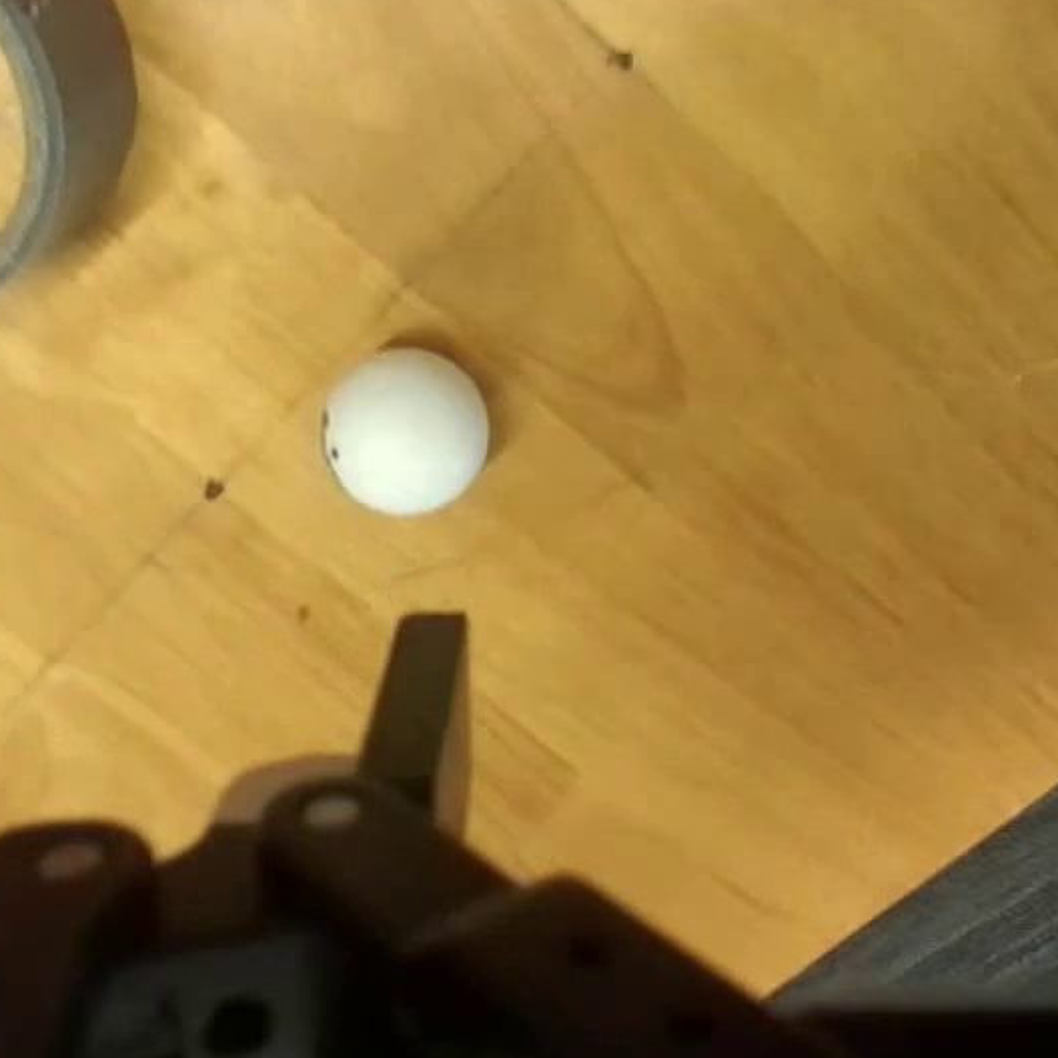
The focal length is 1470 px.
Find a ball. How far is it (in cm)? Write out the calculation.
Location: (409, 427)
Edge pixels: (405, 349), (405, 515)
Size in the image = 515 − 349 = 166 px
Physical size ≈ 3.9 cm
Distance = focal length × physical size / size in the image = 1470 × 3.9 / 166 = 34.5 cm
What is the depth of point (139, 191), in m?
0.35
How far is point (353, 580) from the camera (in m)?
0.40
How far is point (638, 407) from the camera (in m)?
0.37
